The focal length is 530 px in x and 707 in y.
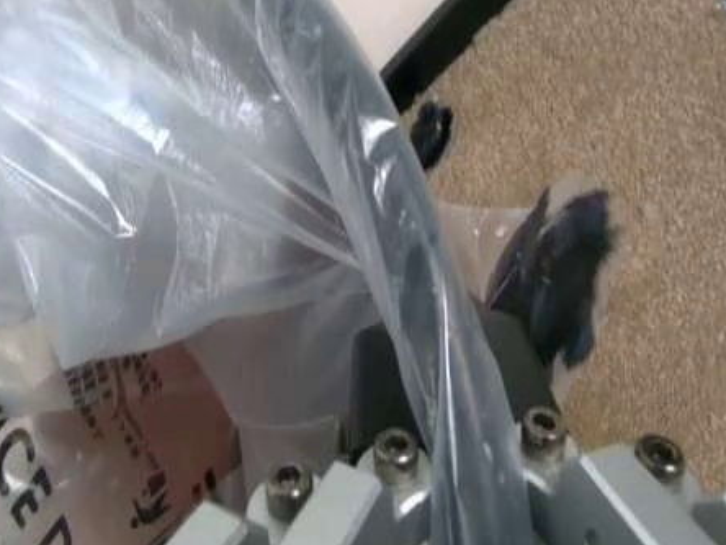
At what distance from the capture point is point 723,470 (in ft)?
1.085

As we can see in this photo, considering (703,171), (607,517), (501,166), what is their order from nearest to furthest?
1. (607,517)
2. (703,171)
3. (501,166)

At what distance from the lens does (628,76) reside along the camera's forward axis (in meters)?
0.427

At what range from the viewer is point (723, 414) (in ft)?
1.109

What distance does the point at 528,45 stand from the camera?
485mm

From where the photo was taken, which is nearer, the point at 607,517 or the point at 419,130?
the point at 607,517

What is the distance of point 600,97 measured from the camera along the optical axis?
1.431 ft

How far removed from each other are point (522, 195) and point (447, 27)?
0.142 m

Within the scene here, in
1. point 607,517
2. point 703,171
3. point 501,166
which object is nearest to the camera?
point 607,517

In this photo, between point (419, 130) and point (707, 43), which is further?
point (419, 130)

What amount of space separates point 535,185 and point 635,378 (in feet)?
0.476

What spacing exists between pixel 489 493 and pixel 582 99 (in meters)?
0.414

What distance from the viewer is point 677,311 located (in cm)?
36.8

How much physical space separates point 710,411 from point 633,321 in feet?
0.218

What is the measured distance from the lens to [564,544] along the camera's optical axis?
8.6 cm

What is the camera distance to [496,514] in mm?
90

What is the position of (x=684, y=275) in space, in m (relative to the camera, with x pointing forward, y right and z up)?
(0.372, 0.228, -0.002)

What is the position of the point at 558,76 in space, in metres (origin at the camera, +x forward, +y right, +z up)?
(0.463, 0.170, 0.127)

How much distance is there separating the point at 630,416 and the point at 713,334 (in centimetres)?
6.8

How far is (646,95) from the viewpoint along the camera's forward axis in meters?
0.415

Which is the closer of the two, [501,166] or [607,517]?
[607,517]

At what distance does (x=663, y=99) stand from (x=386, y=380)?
39.3cm

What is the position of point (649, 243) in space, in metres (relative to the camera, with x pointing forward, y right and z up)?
(0.390, 0.213, 0.016)
